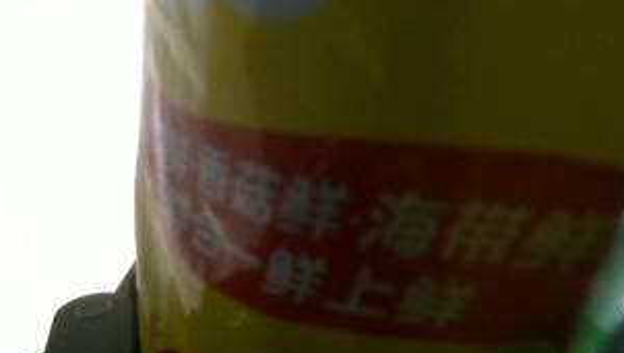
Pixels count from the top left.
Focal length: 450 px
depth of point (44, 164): 8.6 inches
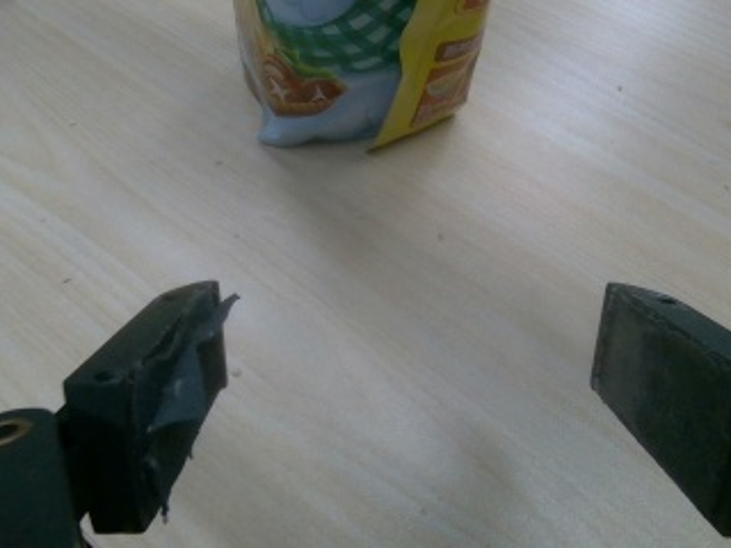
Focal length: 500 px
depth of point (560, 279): 5.9 inches
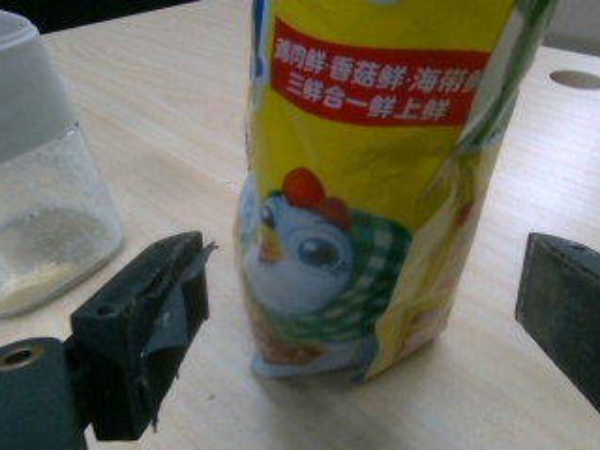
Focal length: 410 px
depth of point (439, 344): 6.0 inches
